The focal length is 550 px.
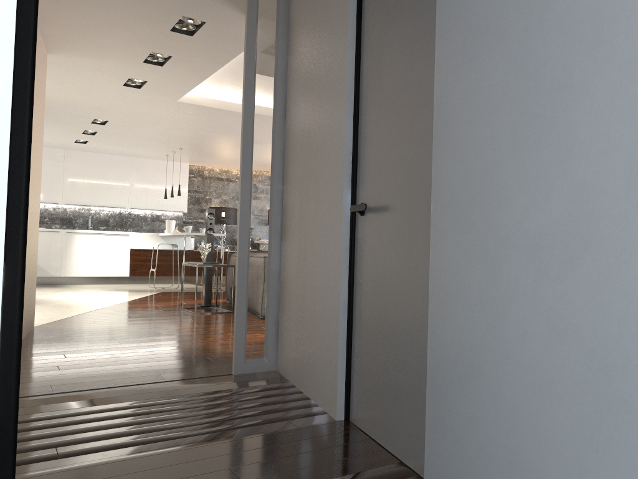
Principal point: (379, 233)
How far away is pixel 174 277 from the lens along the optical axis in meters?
11.0

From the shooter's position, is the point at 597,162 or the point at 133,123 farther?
the point at 133,123

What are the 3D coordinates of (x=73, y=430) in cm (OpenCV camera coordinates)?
(-126, 81, 227)

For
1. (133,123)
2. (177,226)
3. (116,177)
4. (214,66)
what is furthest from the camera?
(177,226)

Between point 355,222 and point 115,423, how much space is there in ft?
4.47

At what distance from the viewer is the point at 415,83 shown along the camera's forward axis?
2057 mm

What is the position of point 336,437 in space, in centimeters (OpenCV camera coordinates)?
(-18, 85, 228)

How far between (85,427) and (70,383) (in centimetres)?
86

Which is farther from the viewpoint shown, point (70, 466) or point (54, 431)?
point (54, 431)

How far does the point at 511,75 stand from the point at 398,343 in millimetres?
1220

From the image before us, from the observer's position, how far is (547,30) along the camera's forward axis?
42.1 inches

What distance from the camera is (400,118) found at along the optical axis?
2152 mm

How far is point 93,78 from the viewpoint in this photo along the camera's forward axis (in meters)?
5.77

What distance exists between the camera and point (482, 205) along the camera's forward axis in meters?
1.24

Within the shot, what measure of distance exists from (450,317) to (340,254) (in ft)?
4.12

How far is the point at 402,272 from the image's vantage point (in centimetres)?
209

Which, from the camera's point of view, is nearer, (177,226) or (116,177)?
(116,177)

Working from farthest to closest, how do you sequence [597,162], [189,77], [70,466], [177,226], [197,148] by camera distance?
[177,226]
[197,148]
[189,77]
[70,466]
[597,162]

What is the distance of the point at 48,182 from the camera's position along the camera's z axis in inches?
395

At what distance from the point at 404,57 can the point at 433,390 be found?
52.0 inches

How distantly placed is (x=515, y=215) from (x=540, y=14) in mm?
402

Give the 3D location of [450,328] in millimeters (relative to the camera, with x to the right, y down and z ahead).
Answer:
(173, 230, 1338)

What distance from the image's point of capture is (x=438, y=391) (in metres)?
1.38
